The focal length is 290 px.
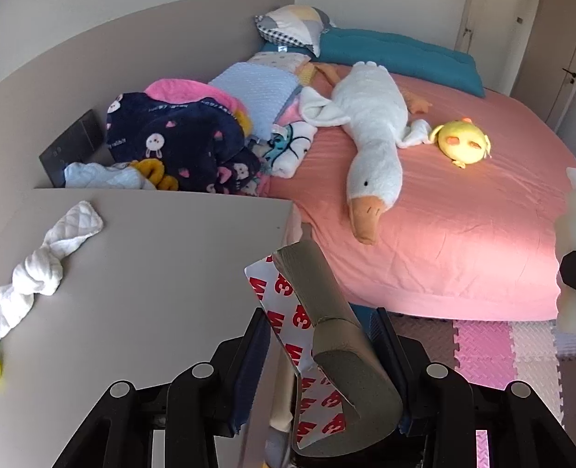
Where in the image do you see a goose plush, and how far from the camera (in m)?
(371, 129), 0.765 m

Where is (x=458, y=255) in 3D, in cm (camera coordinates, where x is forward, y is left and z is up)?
(68.6, -46.8, -5.3)

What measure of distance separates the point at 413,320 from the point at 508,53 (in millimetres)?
4204

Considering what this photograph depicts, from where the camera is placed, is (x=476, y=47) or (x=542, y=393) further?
(x=476, y=47)

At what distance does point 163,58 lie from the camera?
26.69 inches

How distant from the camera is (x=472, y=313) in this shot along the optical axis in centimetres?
86.3

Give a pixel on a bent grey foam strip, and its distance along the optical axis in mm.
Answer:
[320, 292], 91 mm

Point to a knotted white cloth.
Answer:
(38,278)

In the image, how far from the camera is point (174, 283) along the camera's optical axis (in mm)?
241

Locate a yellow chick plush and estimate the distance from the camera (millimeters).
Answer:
[462,141], 793 millimeters

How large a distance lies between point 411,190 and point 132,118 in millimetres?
709

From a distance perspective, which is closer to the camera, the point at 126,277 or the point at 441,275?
the point at 126,277

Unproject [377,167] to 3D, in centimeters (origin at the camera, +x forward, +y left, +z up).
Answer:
(64.7, -21.0, 16.1)

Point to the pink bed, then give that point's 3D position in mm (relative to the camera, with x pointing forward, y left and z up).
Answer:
[483, 218], at (681, -553, 55)

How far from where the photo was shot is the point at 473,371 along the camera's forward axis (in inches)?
31.23

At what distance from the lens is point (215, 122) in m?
0.480

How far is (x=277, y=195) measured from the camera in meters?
0.715

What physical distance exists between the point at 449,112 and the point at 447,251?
0.826 m

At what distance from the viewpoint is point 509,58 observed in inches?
99.05

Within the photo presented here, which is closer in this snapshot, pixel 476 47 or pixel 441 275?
pixel 441 275

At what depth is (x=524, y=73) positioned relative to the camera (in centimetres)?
192.9

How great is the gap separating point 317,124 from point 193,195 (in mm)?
636
